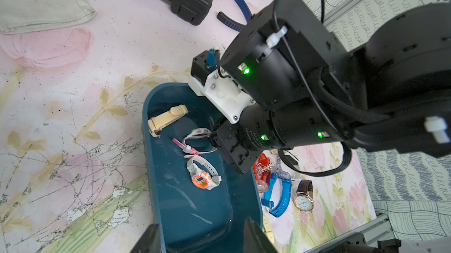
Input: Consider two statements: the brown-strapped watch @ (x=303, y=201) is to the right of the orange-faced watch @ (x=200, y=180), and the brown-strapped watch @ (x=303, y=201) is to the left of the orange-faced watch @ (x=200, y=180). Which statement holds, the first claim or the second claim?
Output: the first claim
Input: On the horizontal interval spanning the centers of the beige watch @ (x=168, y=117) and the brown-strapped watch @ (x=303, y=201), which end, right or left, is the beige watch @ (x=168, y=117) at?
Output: left
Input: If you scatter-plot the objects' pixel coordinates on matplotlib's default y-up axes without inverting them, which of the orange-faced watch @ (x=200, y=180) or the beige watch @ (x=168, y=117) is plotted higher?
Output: the orange-faced watch
